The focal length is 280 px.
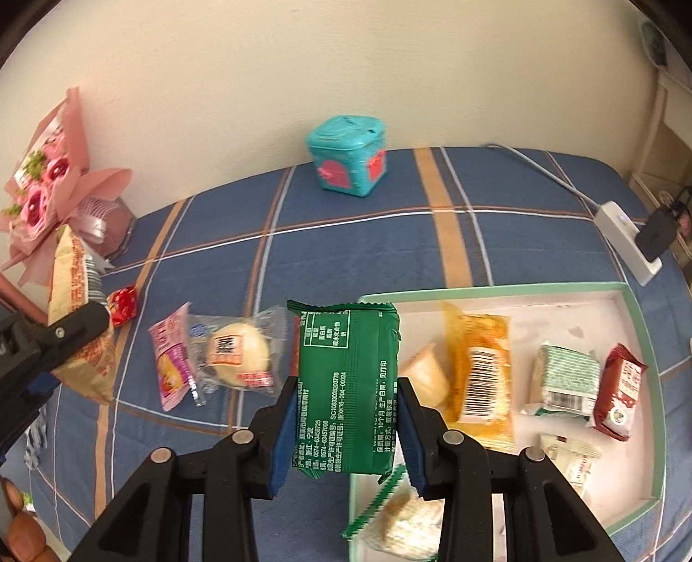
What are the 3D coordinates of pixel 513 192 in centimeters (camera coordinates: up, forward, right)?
(12.0, 30.7, 21.5)

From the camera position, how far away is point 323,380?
10.5 cm

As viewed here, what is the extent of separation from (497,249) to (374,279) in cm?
13.5

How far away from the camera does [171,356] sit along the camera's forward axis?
0.229 meters

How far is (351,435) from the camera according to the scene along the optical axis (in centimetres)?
9.6

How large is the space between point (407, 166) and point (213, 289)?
30.3 cm

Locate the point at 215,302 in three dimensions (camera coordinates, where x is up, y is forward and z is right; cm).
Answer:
(-2.2, 29.5, -14.8)

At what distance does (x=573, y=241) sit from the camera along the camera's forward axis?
0.827 feet

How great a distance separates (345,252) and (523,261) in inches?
7.41

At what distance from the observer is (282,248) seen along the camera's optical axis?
31.7 cm

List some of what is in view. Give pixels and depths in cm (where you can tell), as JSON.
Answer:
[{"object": "green packet", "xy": [346, 390], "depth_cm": 10.2}, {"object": "tray", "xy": [632, 317]}]

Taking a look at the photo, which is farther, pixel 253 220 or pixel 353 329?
pixel 253 220

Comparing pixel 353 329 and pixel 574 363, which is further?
pixel 574 363

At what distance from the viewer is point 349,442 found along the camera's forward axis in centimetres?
9.5

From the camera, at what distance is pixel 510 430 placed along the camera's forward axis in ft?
0.499

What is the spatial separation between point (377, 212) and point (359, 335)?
235 mm

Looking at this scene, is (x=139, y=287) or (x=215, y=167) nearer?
(x=139, y=287)

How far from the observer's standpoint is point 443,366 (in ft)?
0.693
